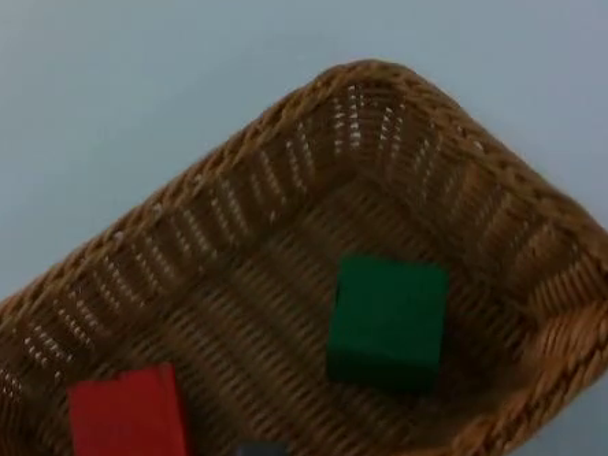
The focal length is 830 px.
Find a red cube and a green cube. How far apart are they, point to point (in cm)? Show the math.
Red cube: at (129, 432), depth ≈ 36.5 cm
Green cube: at (385, 322), depth ≈ 37.1 cm
Difference across the image ≈ 12.3 cm
Depth difference = 37.1 - 36.5 = 0.6 cm
Straight-line distance = √(difference across the image² + depth difference²) = √(12.3² + 0.6²) = 12.3 cm
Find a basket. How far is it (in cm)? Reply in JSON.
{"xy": [170, 222], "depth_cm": 41.3}
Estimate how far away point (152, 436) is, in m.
0.363
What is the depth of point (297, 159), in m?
0.440
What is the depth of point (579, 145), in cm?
46.2
